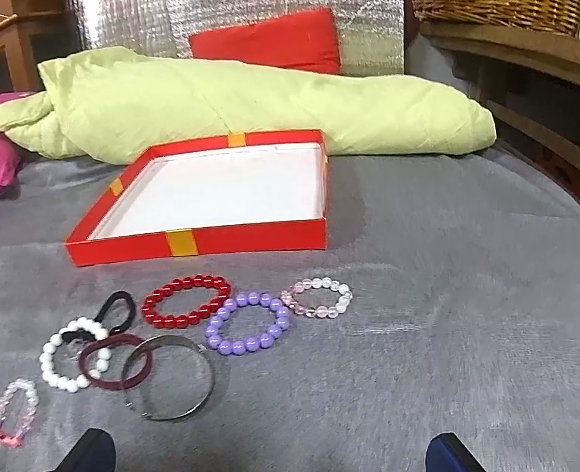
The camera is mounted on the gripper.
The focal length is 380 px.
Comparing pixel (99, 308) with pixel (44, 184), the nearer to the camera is pixel (99, 308).
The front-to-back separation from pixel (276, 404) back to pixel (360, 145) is 33.0 cm.
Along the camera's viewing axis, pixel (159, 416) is 19.7 cm out.
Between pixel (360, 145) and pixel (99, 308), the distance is 41.0 cm.
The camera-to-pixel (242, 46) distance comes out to 96.8 cm.
